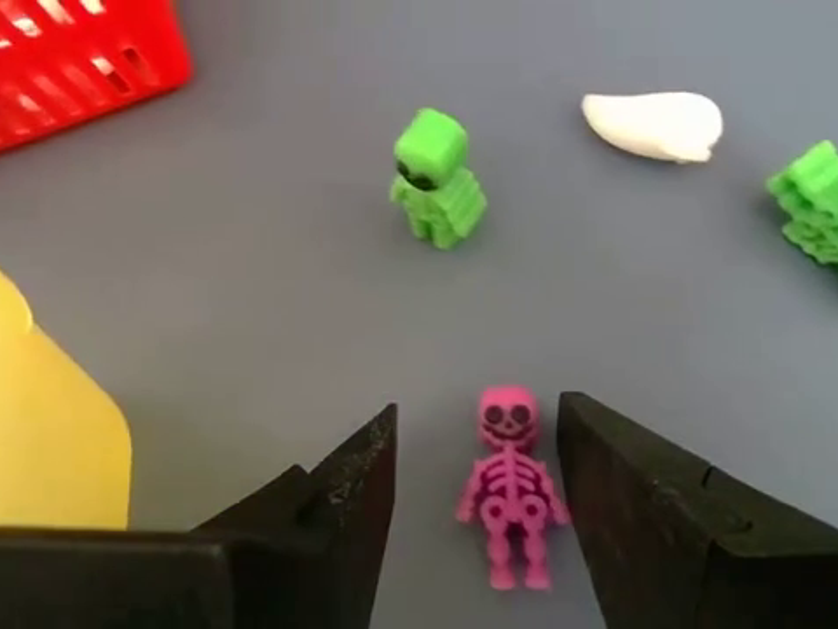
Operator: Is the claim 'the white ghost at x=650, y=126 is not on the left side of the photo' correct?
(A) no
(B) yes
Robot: B
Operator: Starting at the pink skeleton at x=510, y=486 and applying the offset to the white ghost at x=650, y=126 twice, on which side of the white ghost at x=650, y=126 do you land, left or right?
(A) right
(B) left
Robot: A
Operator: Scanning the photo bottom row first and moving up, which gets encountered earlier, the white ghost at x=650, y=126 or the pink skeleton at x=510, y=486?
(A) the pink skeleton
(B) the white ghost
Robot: A
